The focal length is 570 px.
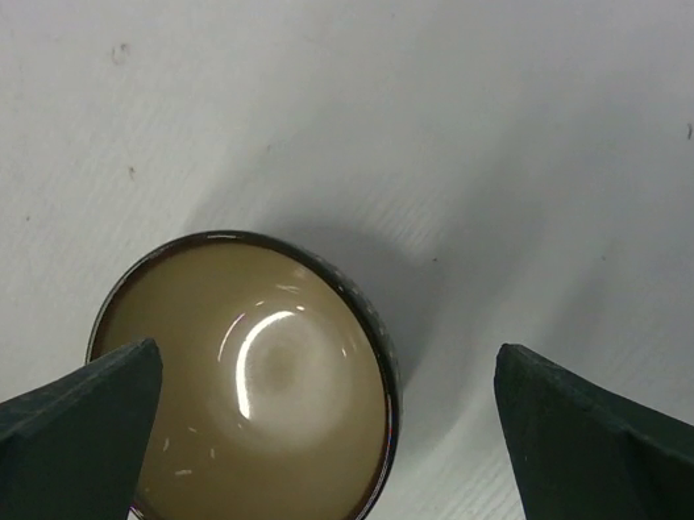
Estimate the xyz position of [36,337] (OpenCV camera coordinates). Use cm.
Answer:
(-15.4, 3.9, 27.8)

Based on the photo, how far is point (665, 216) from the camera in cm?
20.1

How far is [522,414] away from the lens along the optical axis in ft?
0.41

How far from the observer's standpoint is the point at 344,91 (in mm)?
231

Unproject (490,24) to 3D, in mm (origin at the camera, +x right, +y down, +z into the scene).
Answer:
(53, -87, 215)

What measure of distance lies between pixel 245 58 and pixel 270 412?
5.86 inches

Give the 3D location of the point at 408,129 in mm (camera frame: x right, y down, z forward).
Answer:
(24, -50, 224)

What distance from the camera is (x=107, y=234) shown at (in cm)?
26.4

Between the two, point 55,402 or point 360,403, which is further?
point 360,403

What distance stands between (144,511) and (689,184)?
0.723ft

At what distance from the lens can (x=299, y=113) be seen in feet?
0.78

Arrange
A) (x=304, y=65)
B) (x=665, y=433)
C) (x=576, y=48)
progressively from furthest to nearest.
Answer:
(x=304, y=65) → (x=576, y=48) → (x=665, y=433)

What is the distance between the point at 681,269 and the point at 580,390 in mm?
122

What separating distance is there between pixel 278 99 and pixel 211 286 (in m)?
0.09

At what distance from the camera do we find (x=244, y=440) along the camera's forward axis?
226mm

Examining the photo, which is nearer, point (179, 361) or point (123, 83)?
point (179, 361)

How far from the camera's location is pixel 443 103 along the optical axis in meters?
0.22

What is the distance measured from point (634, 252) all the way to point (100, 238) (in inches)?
8.89

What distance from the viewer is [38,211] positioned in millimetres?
275

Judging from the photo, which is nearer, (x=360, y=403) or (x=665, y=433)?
(x=665, y=433)

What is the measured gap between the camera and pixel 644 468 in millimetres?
77

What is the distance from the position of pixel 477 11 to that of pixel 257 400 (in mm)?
176

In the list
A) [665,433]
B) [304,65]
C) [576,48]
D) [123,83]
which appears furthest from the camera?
[123,83]
